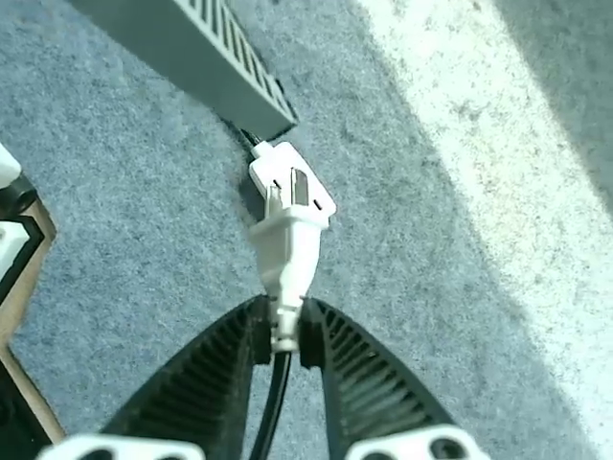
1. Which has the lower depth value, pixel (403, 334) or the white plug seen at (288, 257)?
The white plug seen at (288, 257)
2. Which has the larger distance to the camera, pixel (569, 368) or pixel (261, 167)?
Pixel (569, 368)
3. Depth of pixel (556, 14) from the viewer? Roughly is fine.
0.29 metres
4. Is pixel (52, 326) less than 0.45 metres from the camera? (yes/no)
Yes
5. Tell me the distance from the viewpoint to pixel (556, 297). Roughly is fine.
0.28 metres
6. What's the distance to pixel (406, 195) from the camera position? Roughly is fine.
0.26 metres
